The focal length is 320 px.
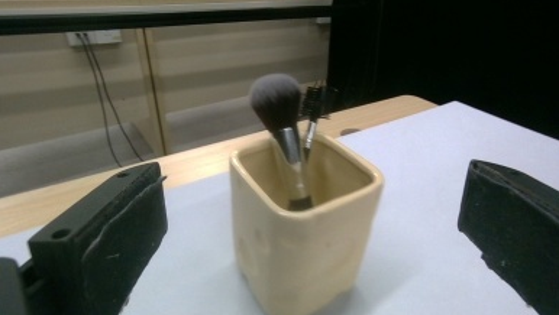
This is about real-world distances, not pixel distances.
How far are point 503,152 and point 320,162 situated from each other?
35.3cm

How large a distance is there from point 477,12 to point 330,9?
0.51 m

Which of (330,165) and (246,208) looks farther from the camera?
(330,165)

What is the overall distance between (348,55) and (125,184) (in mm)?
1430

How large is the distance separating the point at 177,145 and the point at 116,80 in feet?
1.56

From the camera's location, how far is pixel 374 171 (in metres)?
0.20

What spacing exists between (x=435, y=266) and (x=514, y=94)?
3.016 ft

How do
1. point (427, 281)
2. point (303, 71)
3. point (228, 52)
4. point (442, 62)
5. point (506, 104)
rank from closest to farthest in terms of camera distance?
point (427, 281) < point (506, 104) < point (442, 62) < point (228, 52) < point (303, 71)

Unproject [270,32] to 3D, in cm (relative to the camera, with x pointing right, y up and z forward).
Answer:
(-4.8, 63.1, 157.2)

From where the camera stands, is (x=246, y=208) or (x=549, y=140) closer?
(x=246, y=208)

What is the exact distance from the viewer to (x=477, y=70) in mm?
1025

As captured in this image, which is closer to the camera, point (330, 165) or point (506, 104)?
point (330, 165)

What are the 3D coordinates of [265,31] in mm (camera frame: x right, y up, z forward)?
(-69, 631, 1555)

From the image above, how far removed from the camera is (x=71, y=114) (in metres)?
1.21

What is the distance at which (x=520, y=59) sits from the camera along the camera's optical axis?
0.90 m

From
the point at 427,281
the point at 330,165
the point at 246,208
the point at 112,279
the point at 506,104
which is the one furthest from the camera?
the point at 506,104

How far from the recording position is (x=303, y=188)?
0.22 meters

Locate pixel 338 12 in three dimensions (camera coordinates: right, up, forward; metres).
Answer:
(0.235, 0.585, 1.248)

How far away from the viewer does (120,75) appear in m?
1.26

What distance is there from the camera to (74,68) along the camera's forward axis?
1.15 meters

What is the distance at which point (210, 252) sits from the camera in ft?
0.91

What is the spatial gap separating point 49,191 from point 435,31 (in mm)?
1246

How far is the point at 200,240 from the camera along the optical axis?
0.29 m
